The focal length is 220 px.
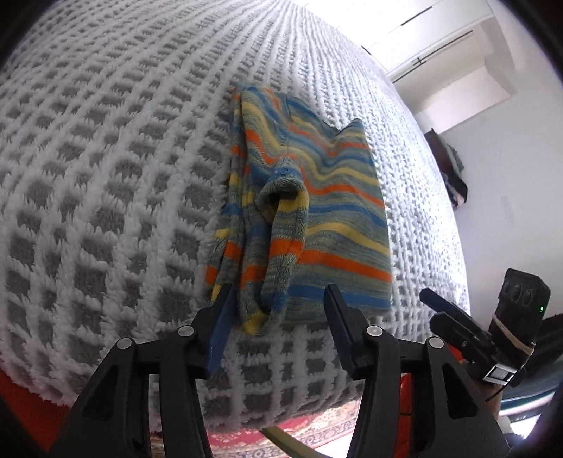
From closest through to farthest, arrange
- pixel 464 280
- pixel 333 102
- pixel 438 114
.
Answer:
pixel 333 102 → pixel 464 280 → pixel 438 114

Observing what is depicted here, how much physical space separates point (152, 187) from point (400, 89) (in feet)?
11.800

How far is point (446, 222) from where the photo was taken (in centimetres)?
60.5

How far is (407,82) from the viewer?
7.206 feet

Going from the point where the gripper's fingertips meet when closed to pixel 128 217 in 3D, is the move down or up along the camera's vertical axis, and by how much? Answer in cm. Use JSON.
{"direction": "up", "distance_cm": 4.8}

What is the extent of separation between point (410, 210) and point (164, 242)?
19.67 inches

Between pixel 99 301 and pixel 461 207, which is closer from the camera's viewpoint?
pixel 99 301

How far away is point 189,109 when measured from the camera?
0.209 m

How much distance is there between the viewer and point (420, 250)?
15.99 inches

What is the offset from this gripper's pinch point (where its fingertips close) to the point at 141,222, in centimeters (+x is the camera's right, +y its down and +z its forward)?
(-11.1, -4.4, 2.0)

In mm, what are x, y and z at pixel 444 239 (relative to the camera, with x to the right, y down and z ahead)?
(517, 15, 541)

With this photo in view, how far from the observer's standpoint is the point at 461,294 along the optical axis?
52.1 cm

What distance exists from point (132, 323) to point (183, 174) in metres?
0.137

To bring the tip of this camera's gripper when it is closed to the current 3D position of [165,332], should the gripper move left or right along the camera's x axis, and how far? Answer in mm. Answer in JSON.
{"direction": "left", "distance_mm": 86}

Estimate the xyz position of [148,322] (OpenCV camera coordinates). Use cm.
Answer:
(-9.8, 6.6, 13.2)

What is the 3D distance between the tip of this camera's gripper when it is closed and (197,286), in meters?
0.074

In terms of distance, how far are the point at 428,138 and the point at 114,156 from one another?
257.3 cm

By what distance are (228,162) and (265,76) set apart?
228 mm

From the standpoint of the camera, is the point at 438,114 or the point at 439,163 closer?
the point at 439,163

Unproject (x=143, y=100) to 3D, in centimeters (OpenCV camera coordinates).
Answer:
(-15.6, -15.3, 17.9)

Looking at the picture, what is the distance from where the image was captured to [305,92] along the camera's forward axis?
1.190ft

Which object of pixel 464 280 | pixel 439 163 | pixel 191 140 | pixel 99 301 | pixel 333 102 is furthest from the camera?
pixel 439 163

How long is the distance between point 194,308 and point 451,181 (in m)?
2.469

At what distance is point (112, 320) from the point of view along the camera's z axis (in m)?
0.115

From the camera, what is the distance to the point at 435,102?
2.296 meters

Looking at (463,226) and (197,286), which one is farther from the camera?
(463,226)

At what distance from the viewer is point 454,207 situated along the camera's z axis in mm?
1740
